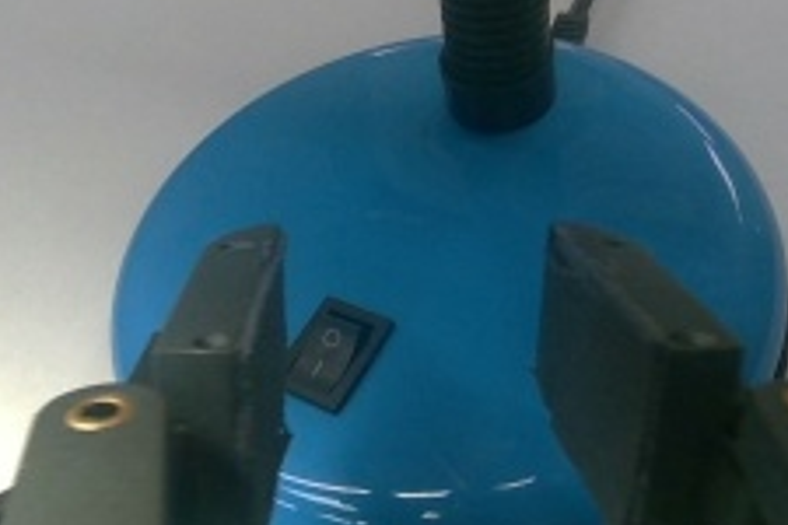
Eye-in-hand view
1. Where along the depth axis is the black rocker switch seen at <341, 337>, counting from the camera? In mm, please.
138 millimeters.
